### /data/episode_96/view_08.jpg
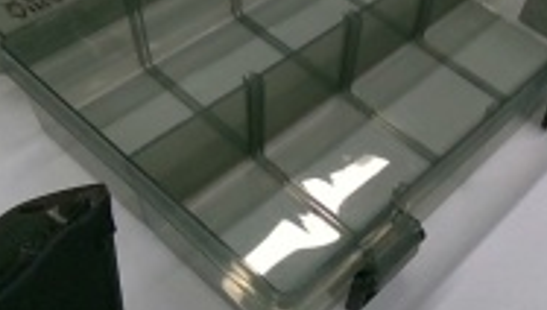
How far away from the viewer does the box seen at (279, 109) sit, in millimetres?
Roughly 232mm.
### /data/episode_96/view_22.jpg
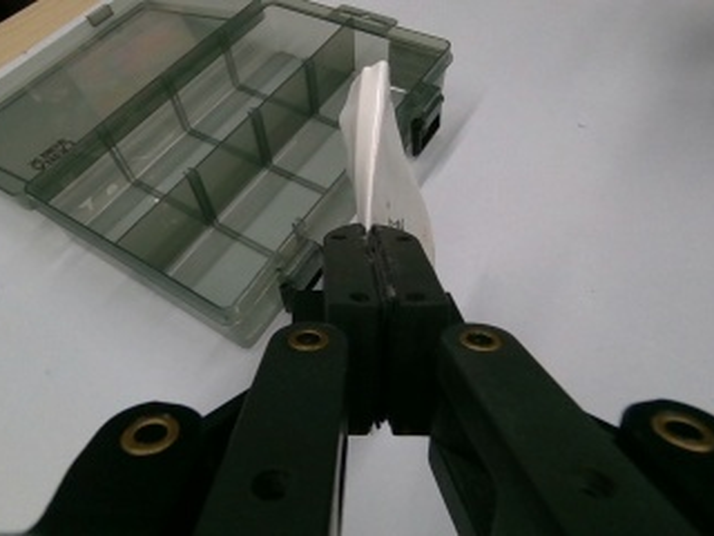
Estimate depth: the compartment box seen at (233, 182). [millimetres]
The depth is 253mm.
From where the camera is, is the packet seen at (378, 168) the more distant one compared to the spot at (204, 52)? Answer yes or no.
No
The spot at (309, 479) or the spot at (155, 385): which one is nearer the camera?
Should be the spot at (309, 479).
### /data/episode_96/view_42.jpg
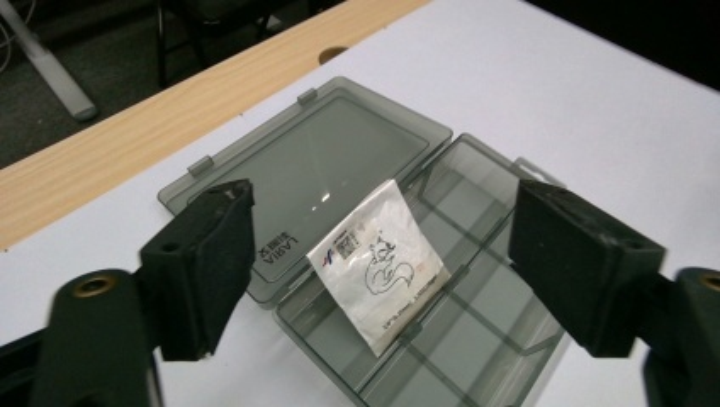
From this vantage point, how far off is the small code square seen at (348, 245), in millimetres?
223mm.
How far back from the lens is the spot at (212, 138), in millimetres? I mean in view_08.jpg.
214mm or so.
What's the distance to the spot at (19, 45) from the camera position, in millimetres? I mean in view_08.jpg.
The camera is 223mm from the spot at (19, 45).
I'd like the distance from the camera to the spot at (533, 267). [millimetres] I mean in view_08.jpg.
Maybe 208mm.
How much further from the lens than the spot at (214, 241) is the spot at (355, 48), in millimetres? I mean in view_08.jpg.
That's about 71mm.
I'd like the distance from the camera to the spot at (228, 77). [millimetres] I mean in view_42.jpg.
It's 385mm away.
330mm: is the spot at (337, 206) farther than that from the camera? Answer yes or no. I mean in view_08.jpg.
No
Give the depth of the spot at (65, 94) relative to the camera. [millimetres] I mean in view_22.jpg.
Its depth is about 310mm.
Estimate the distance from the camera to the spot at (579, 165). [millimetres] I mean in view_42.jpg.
Roughly 332mm from the viewpoint.
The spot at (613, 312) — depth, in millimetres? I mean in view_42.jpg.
74mm or so.
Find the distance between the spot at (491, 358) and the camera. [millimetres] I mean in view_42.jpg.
234mm or so.
